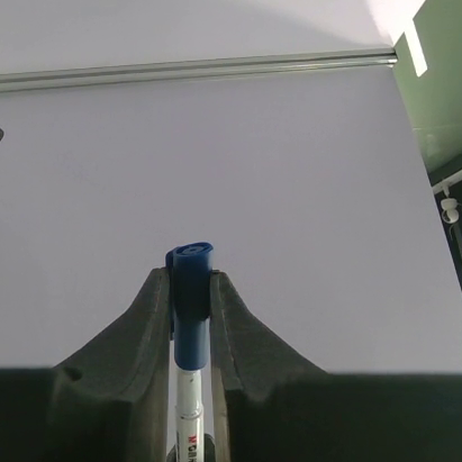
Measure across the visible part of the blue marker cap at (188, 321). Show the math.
Physical span ≈ 3.8 cm
Endpoints: (186, 368), (192, 244)
Span in the image = √((192 − 186)² + (368 − 244)²) = 124 px
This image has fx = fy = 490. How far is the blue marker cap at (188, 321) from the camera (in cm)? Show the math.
Distance from the camera = focal length × physical span / span in the image = 490 × 3.8 / 124 = 15.0 cm
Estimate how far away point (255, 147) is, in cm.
98.6
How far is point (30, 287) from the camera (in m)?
0.863
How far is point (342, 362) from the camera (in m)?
0.891
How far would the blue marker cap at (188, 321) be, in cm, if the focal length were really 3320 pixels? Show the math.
Distance from the camera = focal length × physical span / span in the image = 3320 × 3.8 / 124 = 101.7 cm
